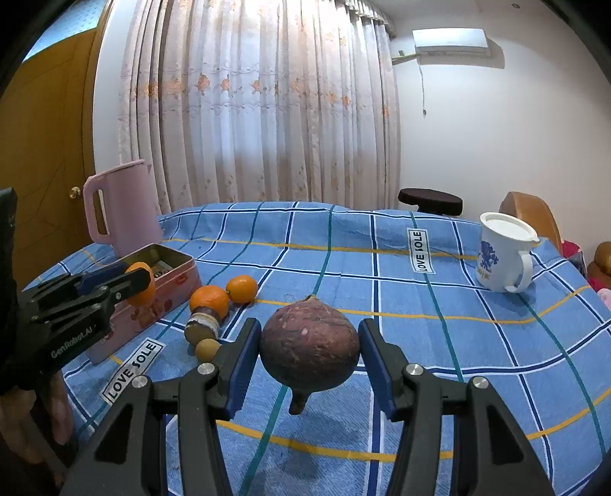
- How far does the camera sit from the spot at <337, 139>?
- about 5.2 feet
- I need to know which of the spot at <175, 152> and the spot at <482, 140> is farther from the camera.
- the spot at <482, 140>
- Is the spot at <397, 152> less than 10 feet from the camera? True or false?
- true
